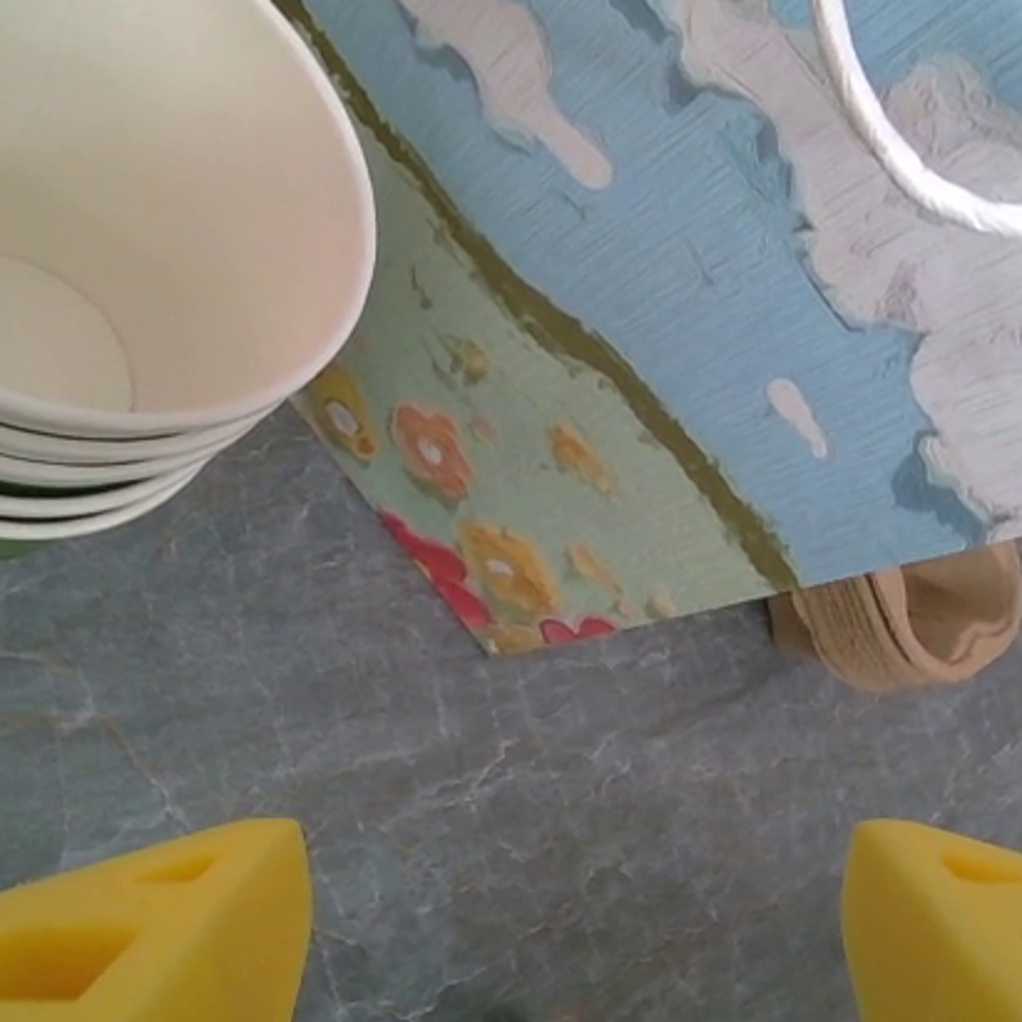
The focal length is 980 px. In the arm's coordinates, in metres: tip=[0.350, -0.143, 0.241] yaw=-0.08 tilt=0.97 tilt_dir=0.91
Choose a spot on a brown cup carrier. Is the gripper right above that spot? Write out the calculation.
Brown cup carrier: at (901, 617)
Spot straight below the gripper: (68, 831)
Gap right in the image ≈ 0.266 m
Gap up in the image ≈ 0.074 m
Image right, in the arm's axes = (cos(yaw), sin(yaw)) = (cos(-0.08), sin(-0.08)) = (0.997, -0.080)
Image up, in the arm's axes = (-sin(yaw), cos(yaw)) = (0.080, 0.997)
Move = gap right * image right + gap up * image up = 0.266 * (0.997, -0.080) + 0.074 * (0.080, 0.997) = (0.271, 0.052) m
New position = tip + move = (0.350, -0.143) + (0.271, 0.052) = (0.621, -0.091) m
Length of the move = sqrt(0.271^2 + 0.052^2) = 0.276 m
Lined up (within 0.02 m)? 0.276 >= 0.02, so no
